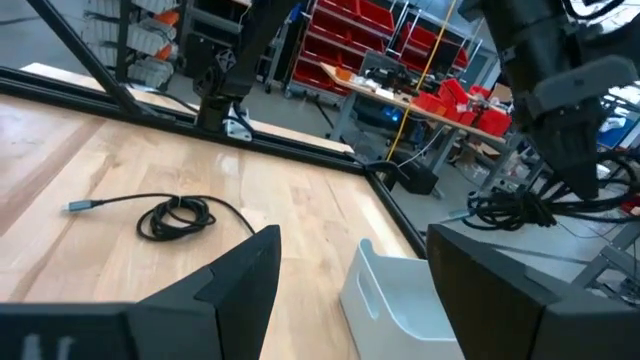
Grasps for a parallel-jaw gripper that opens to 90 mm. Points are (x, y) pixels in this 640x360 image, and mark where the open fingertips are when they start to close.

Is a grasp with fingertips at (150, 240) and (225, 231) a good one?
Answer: No

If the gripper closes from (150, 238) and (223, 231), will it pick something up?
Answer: No

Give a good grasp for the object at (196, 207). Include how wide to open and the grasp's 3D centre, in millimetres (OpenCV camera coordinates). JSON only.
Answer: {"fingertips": [[142, 219], [213, 211]], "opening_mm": 90, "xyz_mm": [-181, 44, 413]}

